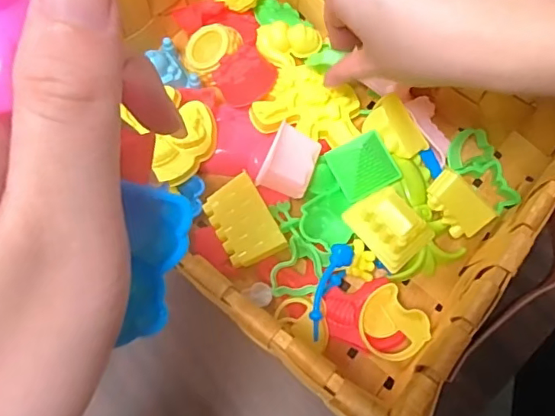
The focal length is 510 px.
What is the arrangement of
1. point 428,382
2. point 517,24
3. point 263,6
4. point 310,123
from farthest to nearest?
point 263,6 > point 310,123 > point 428,382 > point 517,24

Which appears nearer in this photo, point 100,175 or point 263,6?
point 100,175

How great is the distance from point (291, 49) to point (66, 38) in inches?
12.34

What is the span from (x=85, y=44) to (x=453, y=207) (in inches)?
11.02

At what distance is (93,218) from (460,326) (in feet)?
0.646

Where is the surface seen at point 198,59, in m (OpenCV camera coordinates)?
(-0.060, -0.115, 0.393)

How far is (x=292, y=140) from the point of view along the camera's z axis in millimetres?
349

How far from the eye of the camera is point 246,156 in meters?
0.376

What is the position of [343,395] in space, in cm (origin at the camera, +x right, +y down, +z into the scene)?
(3.1, 8.5, 24.1)

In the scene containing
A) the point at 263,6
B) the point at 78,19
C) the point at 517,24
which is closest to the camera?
the point at 78,19

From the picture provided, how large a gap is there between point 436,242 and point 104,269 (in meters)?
0.282

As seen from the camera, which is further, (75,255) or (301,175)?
(301,175)

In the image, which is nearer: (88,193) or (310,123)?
(88,193)

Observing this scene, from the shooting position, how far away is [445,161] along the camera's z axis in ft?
1.217

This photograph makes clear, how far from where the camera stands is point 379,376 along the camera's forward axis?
330 mm

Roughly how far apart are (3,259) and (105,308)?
2.4 centimetres

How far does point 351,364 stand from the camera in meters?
0.335

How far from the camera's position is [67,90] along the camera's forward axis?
0.108 meters

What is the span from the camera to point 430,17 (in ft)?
0.781

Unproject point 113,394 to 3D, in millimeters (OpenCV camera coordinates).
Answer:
(-99, 113, 336)

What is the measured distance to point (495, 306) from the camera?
0.256 metres

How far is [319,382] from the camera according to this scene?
24.5cm
